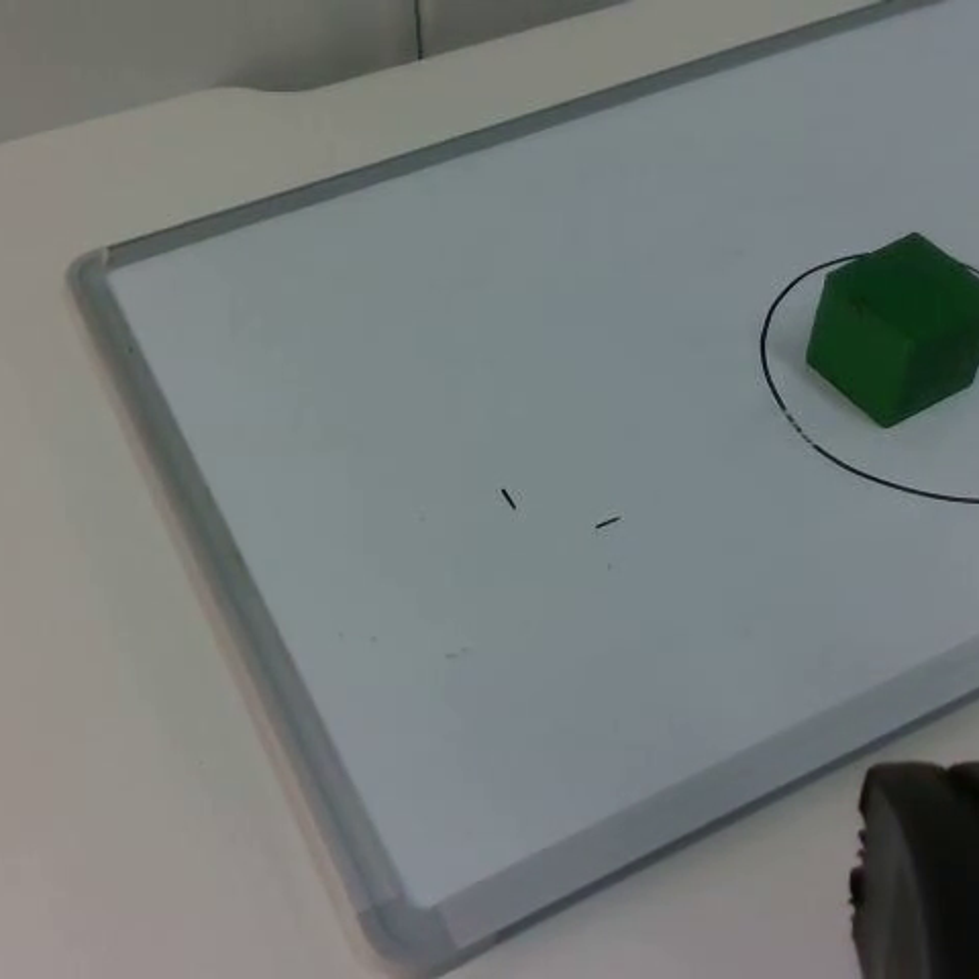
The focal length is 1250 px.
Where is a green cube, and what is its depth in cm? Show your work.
Pixel: (900, 325)
Edge pixels: (847, 397), (954, 260)
Apparent span = sqrt((954 - 847)**2 + (397 - 260)**2) = 174 px
Real span ~ 6.7 cm
Depth = focal length * real span / apparent span = 1250 * 6.7 / 174 = 48.1 cm
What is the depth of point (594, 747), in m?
0.429
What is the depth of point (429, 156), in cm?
66.5
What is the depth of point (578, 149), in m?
0.664
